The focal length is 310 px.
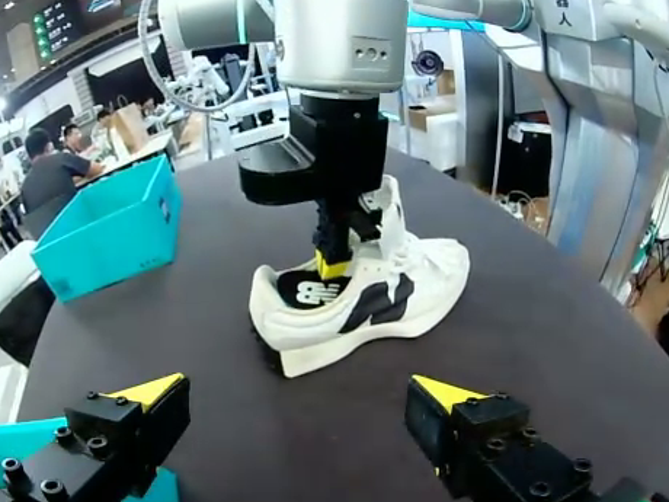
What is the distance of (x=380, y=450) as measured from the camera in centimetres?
24.6

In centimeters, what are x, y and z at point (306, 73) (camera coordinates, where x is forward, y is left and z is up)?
(17.7, 1.6, 11.6)

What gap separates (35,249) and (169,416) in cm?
63.8

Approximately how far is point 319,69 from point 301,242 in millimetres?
386

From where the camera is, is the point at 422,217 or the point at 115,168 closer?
the point at 422,217

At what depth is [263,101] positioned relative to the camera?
2.17 m

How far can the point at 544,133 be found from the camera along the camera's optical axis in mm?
1671

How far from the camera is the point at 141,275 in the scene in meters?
0.51

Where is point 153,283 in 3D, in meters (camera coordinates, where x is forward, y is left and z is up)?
(0.492, 0.330, -0.057)

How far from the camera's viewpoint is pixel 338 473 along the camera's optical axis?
230 millimetres

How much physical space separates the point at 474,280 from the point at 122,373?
0.52 m

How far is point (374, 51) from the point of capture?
167mm

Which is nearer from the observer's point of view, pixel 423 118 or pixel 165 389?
pixel 165 389

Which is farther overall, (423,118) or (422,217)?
(423,118)

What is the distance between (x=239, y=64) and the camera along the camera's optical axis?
2894 mm

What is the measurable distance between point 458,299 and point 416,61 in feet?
10.58

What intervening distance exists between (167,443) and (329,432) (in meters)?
0.23

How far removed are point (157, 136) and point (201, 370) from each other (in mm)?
2571

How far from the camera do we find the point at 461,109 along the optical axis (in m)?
1.87

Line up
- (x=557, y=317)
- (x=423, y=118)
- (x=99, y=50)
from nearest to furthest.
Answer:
(x=557, y=317) → (x=423, y=118) → (x=99, y=50)

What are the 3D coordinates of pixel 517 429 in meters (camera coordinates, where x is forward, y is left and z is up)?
(0.060, -0.049, -0.045)

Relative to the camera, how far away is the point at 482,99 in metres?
1.77

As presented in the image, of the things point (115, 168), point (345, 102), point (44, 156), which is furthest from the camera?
point (115, 168)
